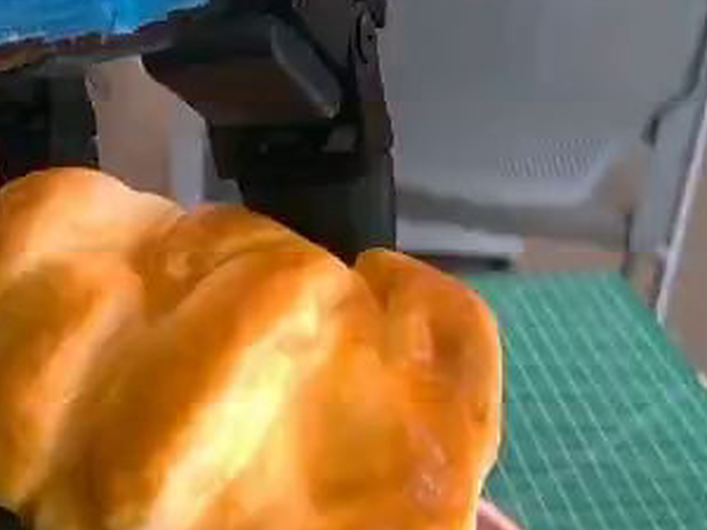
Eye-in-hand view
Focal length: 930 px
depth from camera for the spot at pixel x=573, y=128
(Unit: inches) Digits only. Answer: 40.3
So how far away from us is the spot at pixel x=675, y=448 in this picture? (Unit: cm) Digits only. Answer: 42.2
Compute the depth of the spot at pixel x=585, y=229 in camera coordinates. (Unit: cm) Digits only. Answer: 110.1
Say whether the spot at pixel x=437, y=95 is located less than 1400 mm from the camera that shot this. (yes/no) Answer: yes
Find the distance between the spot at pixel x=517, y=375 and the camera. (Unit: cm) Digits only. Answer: 44.9
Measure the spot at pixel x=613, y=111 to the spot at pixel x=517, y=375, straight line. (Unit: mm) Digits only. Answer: 628
